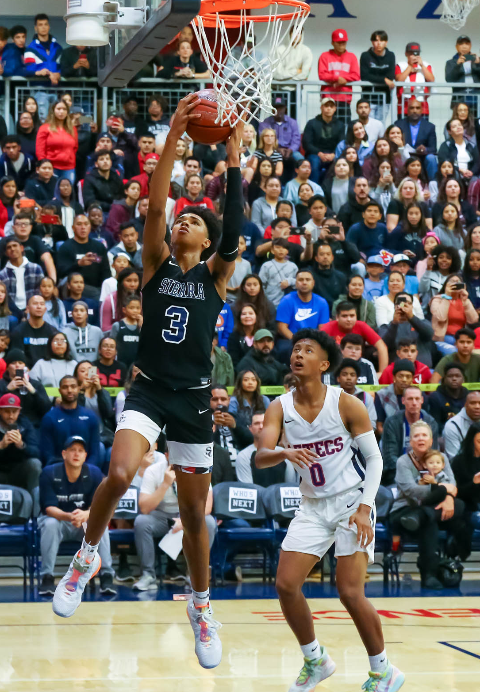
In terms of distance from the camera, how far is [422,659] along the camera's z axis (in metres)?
7.06

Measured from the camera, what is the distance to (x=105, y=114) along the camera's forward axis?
1515cm

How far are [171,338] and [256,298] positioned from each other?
6.14m

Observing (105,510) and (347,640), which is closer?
(105,510)

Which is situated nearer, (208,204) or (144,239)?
(144,239)

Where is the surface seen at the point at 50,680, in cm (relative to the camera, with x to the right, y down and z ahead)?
(-119, 209, 641)

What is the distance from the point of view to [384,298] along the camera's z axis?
12122 millimetres

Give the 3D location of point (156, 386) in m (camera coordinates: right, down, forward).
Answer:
(-0.44, 0.21, 5.36)

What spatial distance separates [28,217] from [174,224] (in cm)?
687

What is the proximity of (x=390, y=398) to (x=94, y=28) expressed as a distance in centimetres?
586

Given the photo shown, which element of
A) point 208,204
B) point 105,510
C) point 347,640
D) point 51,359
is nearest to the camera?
point 105,510

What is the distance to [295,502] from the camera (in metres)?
9.82

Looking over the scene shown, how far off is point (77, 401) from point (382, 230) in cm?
538

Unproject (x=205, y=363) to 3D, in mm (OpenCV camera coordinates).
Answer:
(-184, 91, 5391)

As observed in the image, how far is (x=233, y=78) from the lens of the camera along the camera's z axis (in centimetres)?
805

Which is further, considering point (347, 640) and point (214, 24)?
point (347, 640)

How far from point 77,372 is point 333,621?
12.2 feet

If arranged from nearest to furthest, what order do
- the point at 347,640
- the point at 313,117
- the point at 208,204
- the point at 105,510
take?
the point at 105,510 < the point at 347,640 < the point at 208,204 < the point at 313,117

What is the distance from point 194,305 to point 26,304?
6.43 meters

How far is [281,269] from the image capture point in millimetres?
12115

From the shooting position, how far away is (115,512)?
9636 millimetres

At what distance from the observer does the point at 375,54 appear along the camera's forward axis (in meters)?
16.2

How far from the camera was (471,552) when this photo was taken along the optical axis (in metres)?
10.9
